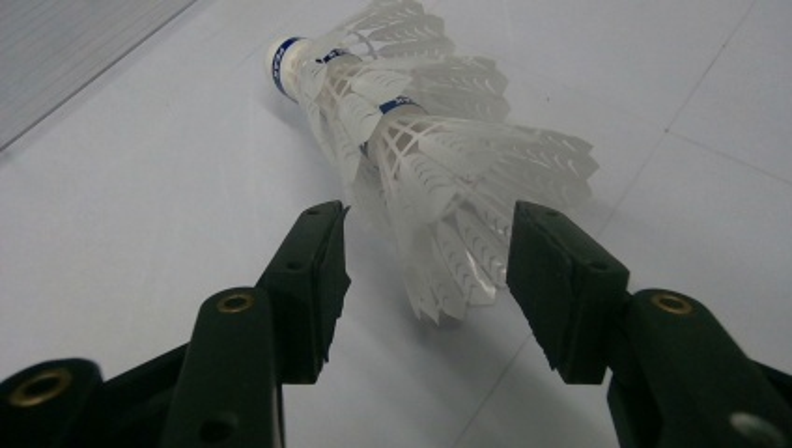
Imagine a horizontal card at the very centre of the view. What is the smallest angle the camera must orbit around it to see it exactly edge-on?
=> 63 deg.
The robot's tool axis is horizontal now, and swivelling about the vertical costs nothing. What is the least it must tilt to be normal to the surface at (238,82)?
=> 90 deg.
